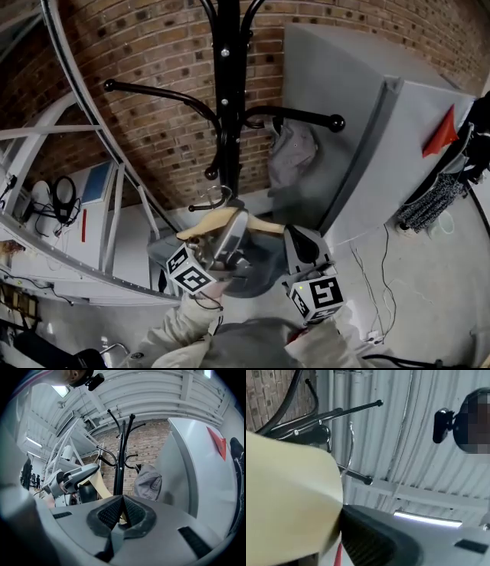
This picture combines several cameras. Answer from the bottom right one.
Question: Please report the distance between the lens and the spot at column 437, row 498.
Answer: 2.102 m

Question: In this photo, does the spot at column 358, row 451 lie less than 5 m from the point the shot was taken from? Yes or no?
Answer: Yes

